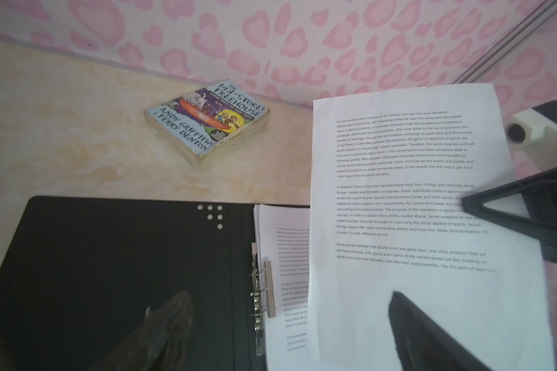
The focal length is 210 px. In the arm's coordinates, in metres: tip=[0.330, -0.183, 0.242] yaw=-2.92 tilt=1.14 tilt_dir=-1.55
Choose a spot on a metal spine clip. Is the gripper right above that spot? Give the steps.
Metal spine clip: pixel (263, 305)
Where the gripper would land: (212, 333)
Offset right in the picture ≈ 0.060 m
Offset up in the picture ≈ 0.030 m
Picture right, in the arm's axes = (cos(yaw), sin(yaw)) = (cos(-2.92), sin(-2.92)) = (-0.976, -0.220)
Picture up, in the arm's axes = (-sin(yaw), cos(yaw)) = (0.220, -0.976)
Move = offset right × picture right + offset up × picture up = 0.060 × (-0.976, -0.220) + 0.030 × (0.220, -0.976) = (-0.052, -0.042) m
New position = tip + move = (0.330, -0.183) + (-0.052, -0.042) = (0.278, -0.225) m
Distance to move = √((-0.052)² + (-0.042)²) = 0.067 m
Lined up (within 0.02 m)? 0.067 ≥ 0.02, so no
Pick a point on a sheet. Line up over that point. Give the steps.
Sheet: pixel (408, 148)
Where the gripper would land: (212, 333)
Offset right in the picture ≈ 0.151 m
Offset up in the picture ≈ 0.155 m
Picture right, in the arm's axes = (cos(yaw), sin(yaw)) = (cos(-2.92), sin(-2.92)) = (-0.976, -0.220)
Picture up, in the arm's axes = (-sin(yaw), cos(yaw)) = (0.220, -0.976)
Move = offset right × picture right + offset up × picture up = 0.151 × (-0.976, -0.220) + 0.155 × (0.220, -0.976) = (-0.113, -0.184) m
New position = tip + move = (0.330, -0.183) + (-0.113, -0.184) = (0.217, -0.367) m
Distance to move = √((-0.113)² + (-0.184)²) = 0.216 m
Lined up before the move (within 0.02 m)? 0.216 ≥ 0.02, so no
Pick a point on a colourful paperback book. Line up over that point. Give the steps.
Colourful paperback book: pixel (205, 117)
Where the gripper would land: (212, 333)
Offset right in the picture ≈ -0.080 m
Offset up in the picture ≈ 0.309 m
Picture right, in the arm's axes = (cos(yaw), sin(yaw)) = (cos(-2.92), sin(-2.92)) = (-0.976, -0.220)
Picture up, in the arm's axes = (-sin(yaw), cos(yaw)) = (0.220, -0.976)
Move = offset right × picture right + offset up × picture up = -0.080 × (-0.976, -0.220) + 0.309 × (0.220, -0.976) = (0.146, -0.284) m
New position = tip + move = (0.330, -0.183) + (0.146, -0.284) = (0.476, -0.467) m
Distance to move = √(0.146² + (-0.284)²) = 0.319 m
Lined up before the move (within 0.02 m)? 0.319 ≥ 0.02, so no
